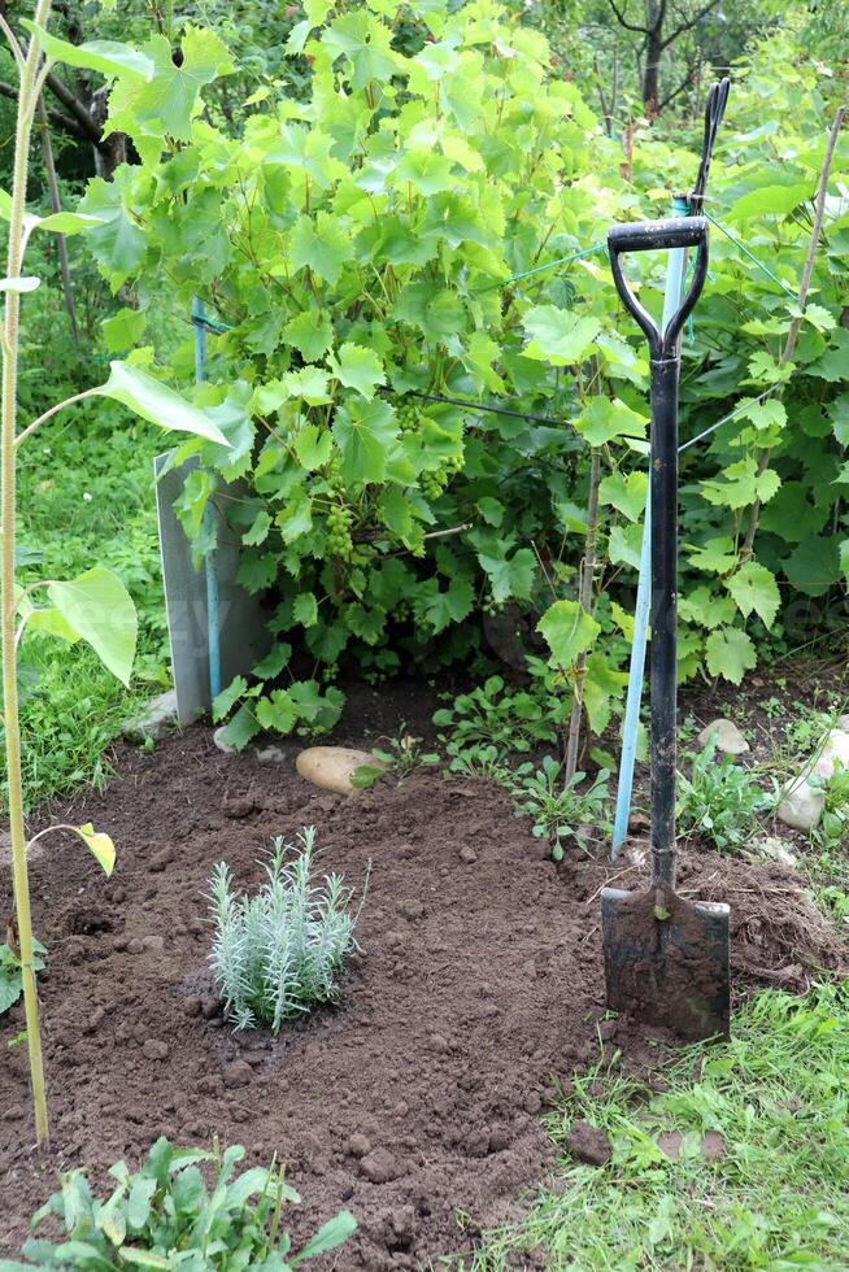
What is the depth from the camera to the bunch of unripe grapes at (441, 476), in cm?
276.0
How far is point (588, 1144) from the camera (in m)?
1.882
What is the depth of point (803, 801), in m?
2.791
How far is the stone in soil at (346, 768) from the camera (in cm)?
299.0
